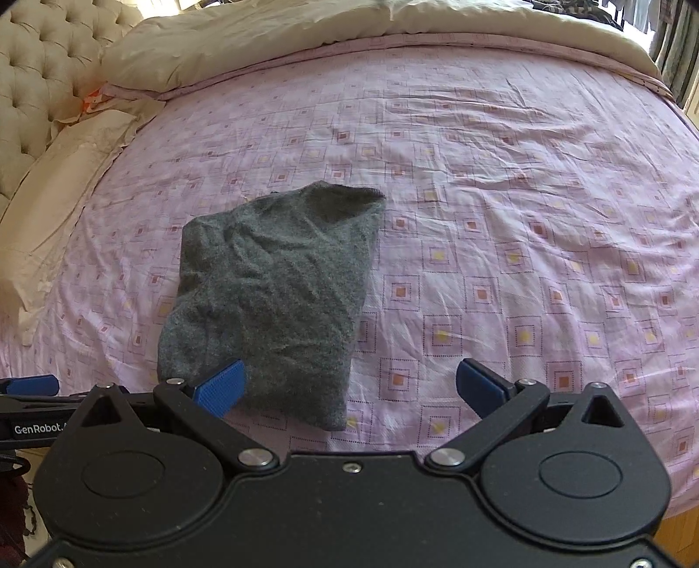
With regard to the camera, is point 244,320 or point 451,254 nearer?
point 244,320

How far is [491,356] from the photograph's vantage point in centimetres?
27.9

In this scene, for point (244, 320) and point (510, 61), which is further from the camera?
point (510, 61)

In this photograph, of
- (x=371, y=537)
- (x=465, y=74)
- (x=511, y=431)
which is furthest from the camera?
(x=465, y=74)

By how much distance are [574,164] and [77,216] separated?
98.9cm

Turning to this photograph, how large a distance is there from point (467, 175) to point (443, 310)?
0.638 feet

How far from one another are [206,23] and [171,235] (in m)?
1.005

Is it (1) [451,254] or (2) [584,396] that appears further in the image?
(1) [451,254]

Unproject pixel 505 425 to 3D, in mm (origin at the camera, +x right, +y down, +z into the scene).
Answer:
(36, 33, 66)

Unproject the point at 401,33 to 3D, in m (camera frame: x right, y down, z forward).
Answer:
(0.116, -0.615, 0.616)

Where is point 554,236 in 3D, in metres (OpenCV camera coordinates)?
(0.230, -0.057, 0.322)

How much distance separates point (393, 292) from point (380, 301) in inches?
0.65

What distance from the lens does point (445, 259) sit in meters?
0.333

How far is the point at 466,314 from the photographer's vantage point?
0.988 ft

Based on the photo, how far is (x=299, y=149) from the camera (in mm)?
465

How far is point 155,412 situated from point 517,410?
0.327 feet

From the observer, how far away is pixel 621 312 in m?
0.264

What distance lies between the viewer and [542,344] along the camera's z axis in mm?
271

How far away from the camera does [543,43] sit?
0.540 m

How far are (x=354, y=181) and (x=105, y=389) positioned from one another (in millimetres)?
383

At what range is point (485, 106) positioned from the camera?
451 millimetres

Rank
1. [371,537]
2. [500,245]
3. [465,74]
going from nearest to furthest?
[371,537], [500,245], [465,74]

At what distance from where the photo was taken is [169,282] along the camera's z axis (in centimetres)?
38.5
